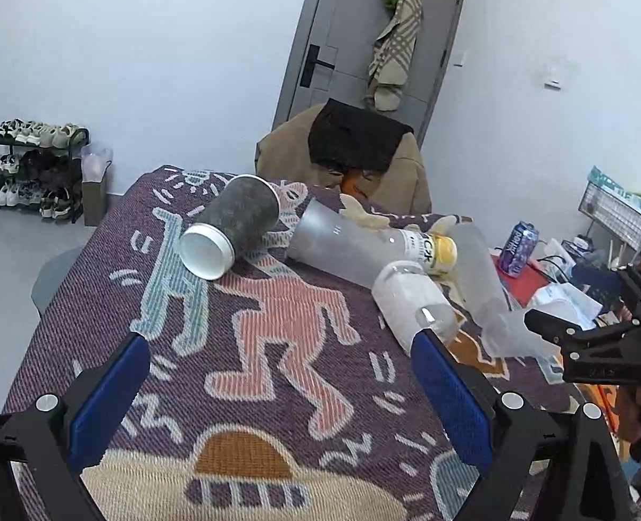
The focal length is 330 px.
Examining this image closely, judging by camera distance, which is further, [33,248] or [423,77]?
[423,77]

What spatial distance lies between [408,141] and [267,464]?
0.996 meters

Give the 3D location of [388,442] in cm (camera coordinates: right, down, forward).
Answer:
(6.2, 15.5, 24.5)

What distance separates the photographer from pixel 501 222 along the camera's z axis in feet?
4.098

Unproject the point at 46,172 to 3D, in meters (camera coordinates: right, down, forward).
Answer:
(-1.452, -0.458, 1.245)

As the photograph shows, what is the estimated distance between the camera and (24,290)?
3.196 feet

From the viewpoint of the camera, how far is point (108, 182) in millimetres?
1586

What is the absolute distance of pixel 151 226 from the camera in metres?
0.381

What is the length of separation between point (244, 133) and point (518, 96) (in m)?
1.405

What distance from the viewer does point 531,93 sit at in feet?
3.423

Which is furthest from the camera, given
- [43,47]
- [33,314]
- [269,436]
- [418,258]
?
[43,47]

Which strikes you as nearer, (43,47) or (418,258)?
(418,258)

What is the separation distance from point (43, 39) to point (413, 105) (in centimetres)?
220.4

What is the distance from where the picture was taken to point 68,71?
1.148m

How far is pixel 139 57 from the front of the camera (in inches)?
49.12

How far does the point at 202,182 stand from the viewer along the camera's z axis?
1.577 ft

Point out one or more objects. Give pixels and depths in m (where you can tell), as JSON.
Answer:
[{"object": "clear glass cup", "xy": [413, 305]}, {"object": "frosted tall cup", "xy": [335, 244], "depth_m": 0.397}, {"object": "dark speckled cup", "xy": [234, 223], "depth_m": 0.348}, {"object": "yellow label", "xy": [430, 250], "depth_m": 0.469}, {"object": "brown coat", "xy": [405, 178], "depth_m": 0.951}, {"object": "patterned cloth", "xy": [269, 380], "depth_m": 0.267}]

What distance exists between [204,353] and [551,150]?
1.325m
